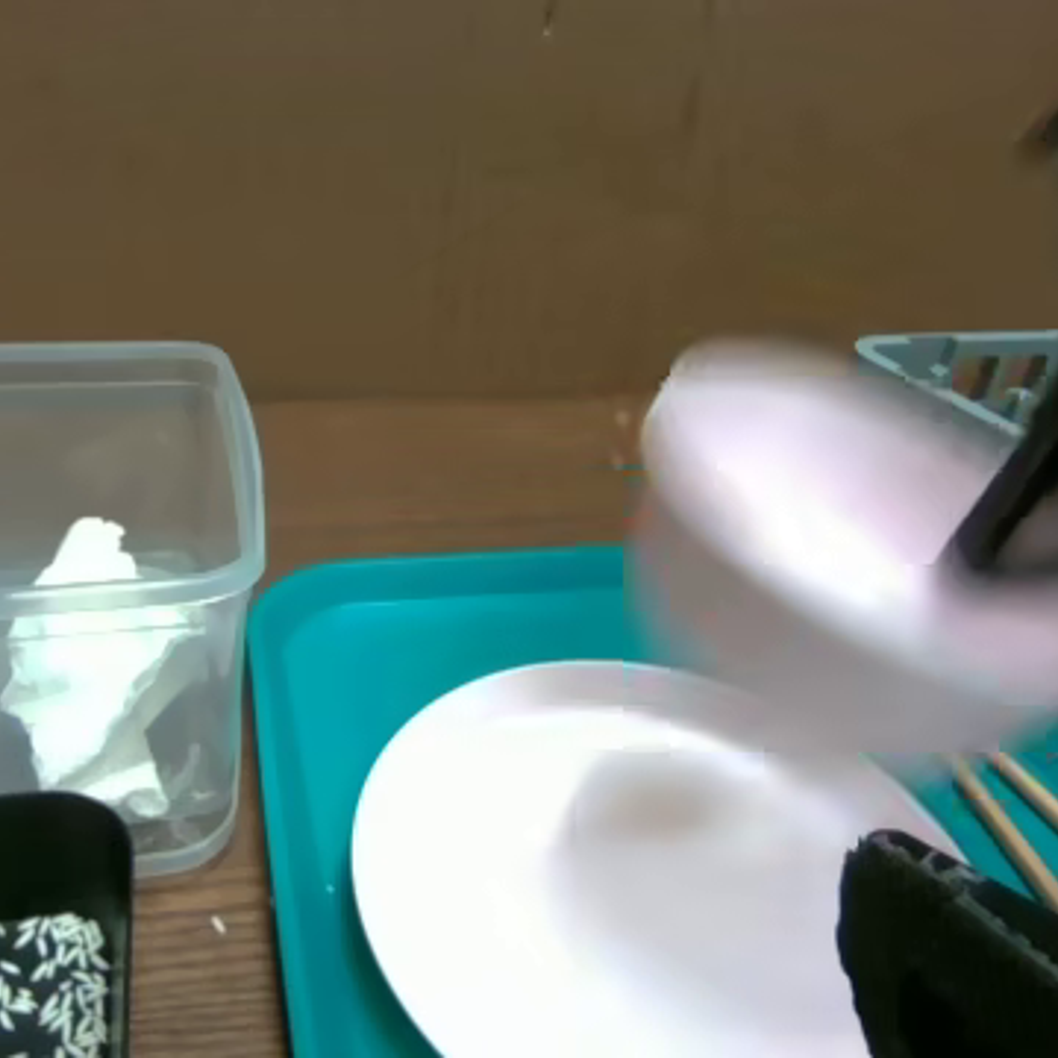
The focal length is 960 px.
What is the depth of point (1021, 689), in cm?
20.8
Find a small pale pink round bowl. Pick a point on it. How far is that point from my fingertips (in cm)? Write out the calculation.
Where the fingertips would meet: pixel (381, 870), depth ≈ 9.5 cm
Small pale pink round bowl: pixel (803, 427), depth ≈ 27.9 cm
Forward = object depth − fingertip depth = 27.9 − 9.5 = 18.4 cm
Right of the fingertips ≈ 12.2 cm
Down from the fingertips ≈ -6.4 cm
Straight-line distance = √(forward² + right² + down²) = √(18.4² + 12.2² + (-6.4)²) = 23.0 cm
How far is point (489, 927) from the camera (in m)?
0.270
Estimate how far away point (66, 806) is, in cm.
25.7
